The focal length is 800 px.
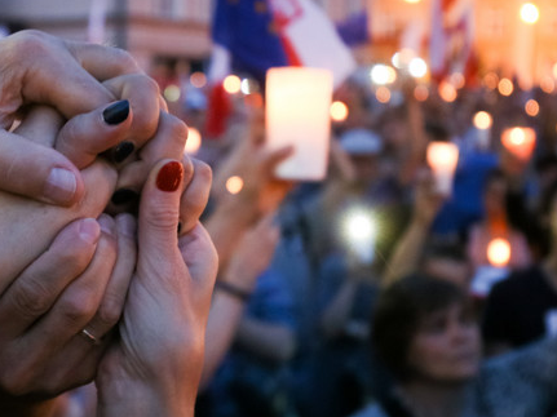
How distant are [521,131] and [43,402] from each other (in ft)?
21.7

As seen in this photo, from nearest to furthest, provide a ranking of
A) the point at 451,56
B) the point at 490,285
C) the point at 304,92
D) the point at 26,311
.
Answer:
the point at 26,311
the point at 304,92
the point at 490,285
the point at 451,56

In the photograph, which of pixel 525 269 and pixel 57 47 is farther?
pixel 525 269

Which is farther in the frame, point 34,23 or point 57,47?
point 34,23

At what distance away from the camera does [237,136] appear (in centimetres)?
526

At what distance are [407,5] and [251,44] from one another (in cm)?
4777

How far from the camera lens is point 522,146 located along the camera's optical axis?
7044 millimetres

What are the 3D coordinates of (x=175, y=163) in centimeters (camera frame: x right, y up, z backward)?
(-15, 6, -114)

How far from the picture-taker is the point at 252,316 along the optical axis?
3.60 metres

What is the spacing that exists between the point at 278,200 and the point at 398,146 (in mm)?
4738

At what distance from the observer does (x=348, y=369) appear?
12.7 feet

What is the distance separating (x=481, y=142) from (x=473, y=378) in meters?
6.60

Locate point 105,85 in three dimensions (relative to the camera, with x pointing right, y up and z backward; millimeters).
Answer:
(-250, 177, -1147)

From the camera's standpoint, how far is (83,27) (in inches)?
817

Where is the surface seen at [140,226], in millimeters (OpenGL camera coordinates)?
(-199, -26, -1145)

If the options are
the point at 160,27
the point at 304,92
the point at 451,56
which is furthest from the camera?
the point at 160,27

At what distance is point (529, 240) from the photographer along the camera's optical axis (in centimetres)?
552

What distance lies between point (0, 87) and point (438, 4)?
6.64 meters

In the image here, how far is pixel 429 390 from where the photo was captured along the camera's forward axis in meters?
2.53

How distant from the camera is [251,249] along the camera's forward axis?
264 cm

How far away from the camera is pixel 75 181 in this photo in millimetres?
1035

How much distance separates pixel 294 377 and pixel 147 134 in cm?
287

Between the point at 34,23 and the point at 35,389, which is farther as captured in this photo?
the point at 34,23
